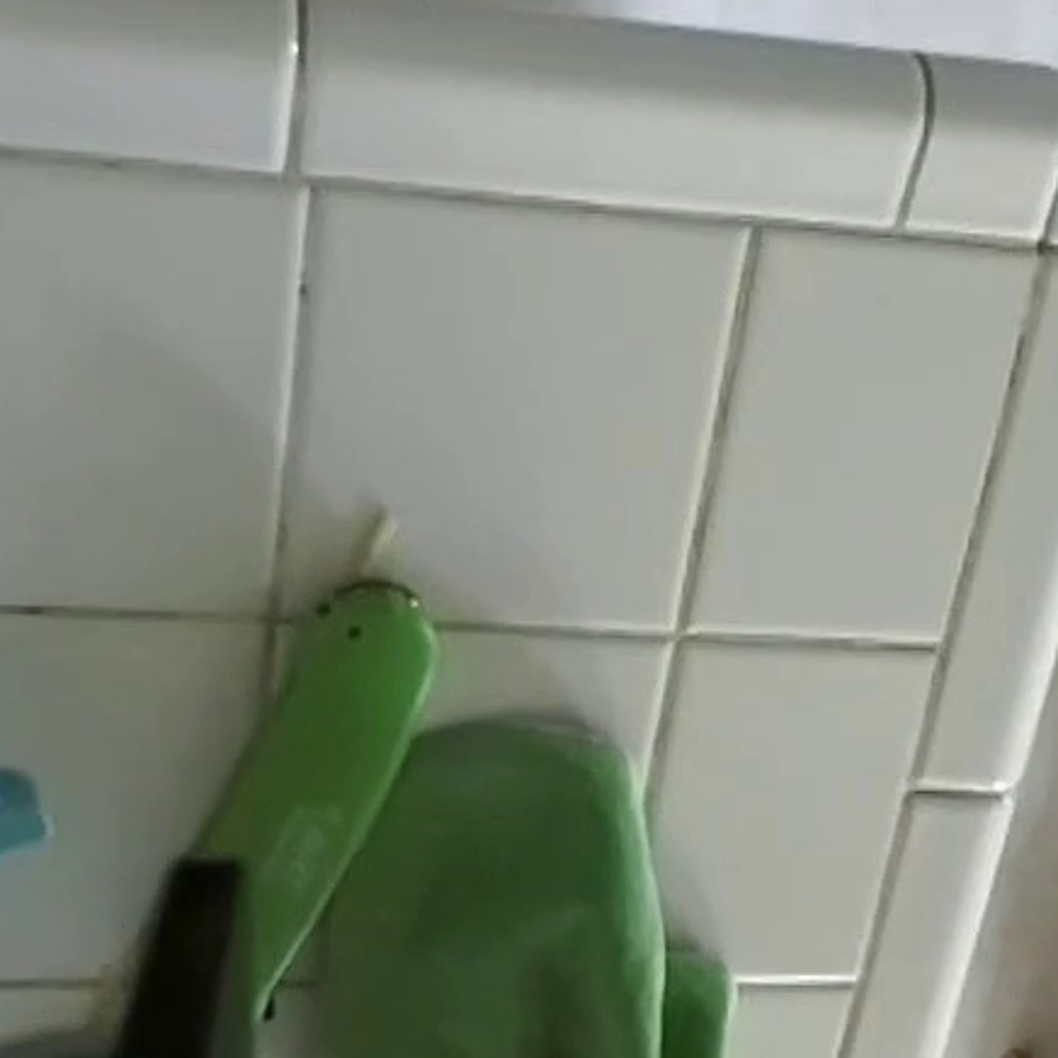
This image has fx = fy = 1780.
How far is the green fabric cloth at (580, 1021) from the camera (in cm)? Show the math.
Real size ≈ 11.8 cm
Endpoints: (323, 963), (721, 1053)
Apparent size = √((721 - 323)² + (1053 - 963)²) = 408 px
Depth = focal length × real size / apparent size = 1780 × 11.8 / 408 = 51.5 cm
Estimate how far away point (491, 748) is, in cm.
48.2
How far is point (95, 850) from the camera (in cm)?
48.2
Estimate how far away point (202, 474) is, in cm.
44.4
